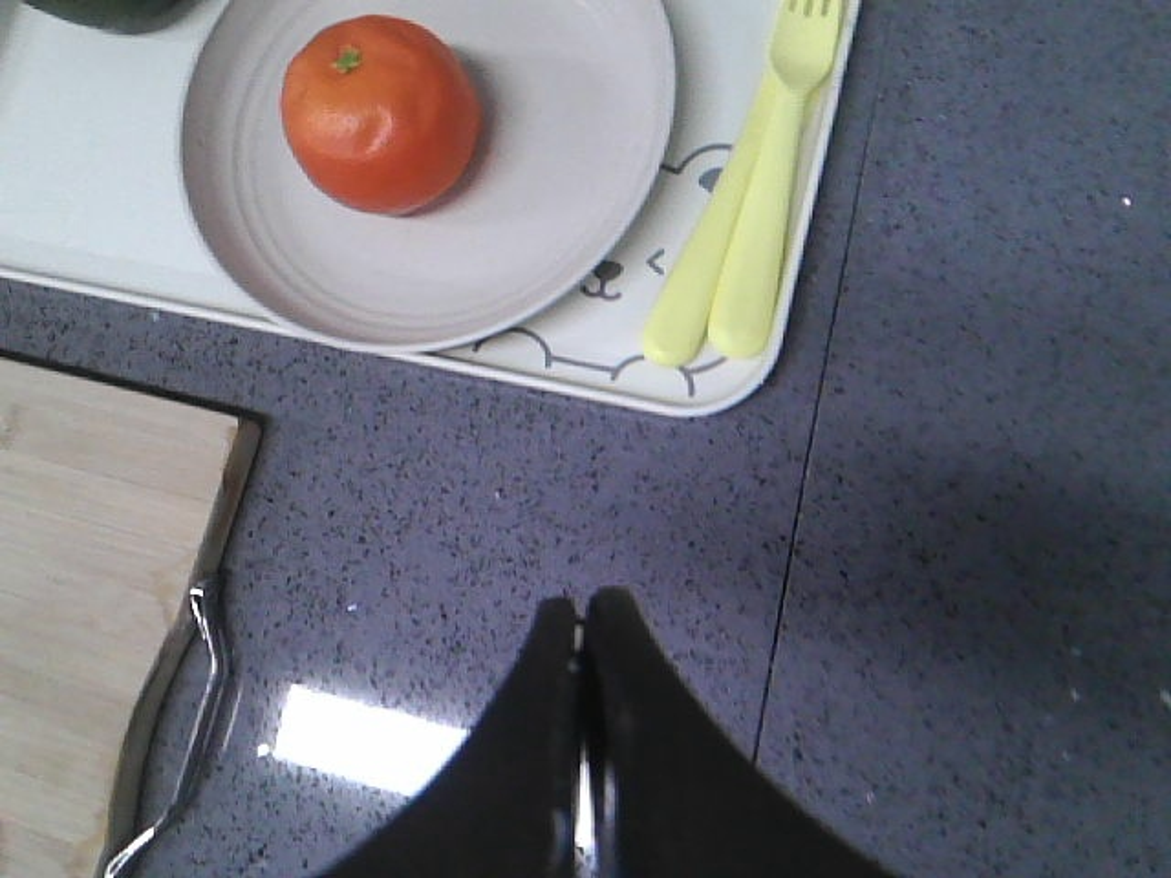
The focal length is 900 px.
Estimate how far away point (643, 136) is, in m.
0.358
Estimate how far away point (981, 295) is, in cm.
32.9
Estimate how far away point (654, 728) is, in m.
0.081
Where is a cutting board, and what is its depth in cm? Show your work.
Location: (119, 480)
Opposite edges: (129, 390), (129, 836)
Span in pixels = 836 - 390 = 446 px
Real span ≈ 16.6 cm
Depth = focal length · real span / span in pixels = 900 · 16.6 / 446 = 33.5 cm
